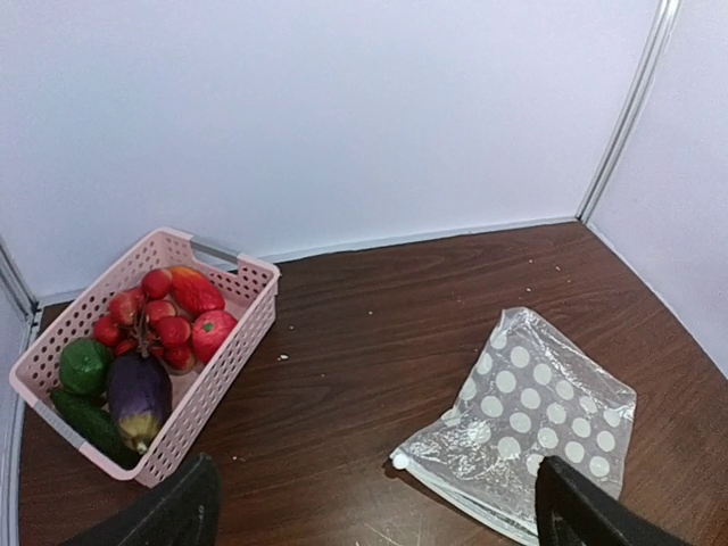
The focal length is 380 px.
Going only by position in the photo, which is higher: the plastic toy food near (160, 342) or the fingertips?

the plastic toy food near (160, 342)

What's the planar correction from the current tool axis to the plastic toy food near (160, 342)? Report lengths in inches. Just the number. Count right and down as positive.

-9.4, 5.0

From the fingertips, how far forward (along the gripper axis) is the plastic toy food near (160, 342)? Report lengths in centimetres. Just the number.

25.0

